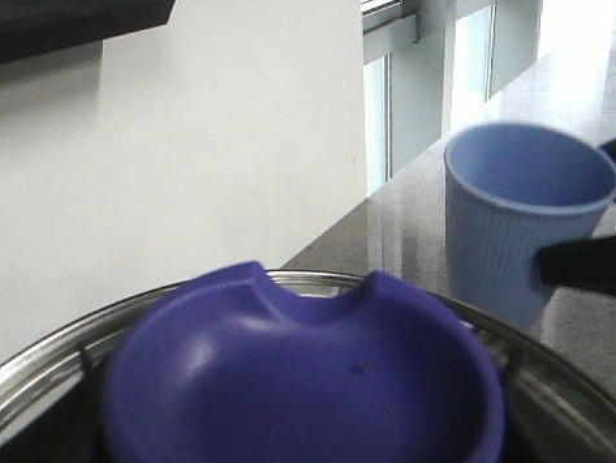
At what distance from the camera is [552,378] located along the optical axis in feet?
0.56

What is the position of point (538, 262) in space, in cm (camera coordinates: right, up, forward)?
(12.5, -1.7, 35.3)

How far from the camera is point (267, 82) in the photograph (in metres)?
0.62

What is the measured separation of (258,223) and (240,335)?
0.55 meters

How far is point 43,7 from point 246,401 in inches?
12.05

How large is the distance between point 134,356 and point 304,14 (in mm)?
588

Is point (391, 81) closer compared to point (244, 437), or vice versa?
point (244, 437)

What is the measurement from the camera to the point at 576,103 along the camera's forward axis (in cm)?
113.9

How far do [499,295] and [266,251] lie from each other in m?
0.35

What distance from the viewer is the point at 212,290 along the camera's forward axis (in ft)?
0.40

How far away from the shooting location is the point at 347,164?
0.80 m

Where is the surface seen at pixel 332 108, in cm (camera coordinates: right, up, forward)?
(2.9, 14.2, 73.7)

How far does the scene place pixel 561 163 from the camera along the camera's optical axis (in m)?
0.37

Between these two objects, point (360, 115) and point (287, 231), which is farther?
point (360, 115)

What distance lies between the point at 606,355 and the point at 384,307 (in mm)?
509

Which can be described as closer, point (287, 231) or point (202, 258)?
point (202, 258)

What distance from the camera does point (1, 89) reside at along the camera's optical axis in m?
0.40

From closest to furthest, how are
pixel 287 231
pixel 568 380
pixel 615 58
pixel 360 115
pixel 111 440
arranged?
pixel 111 440 → pixel 568 380 → pixel 287 231 → pixel 360 115 → pixel 615 58

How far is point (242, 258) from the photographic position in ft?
2.16

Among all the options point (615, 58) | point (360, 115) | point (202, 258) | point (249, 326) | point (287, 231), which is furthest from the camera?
point (615, 58)

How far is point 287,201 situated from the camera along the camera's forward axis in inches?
27.69

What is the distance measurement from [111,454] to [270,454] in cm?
2.5

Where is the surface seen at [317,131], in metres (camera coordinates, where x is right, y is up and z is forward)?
(0.010, 0.113, 0.719)
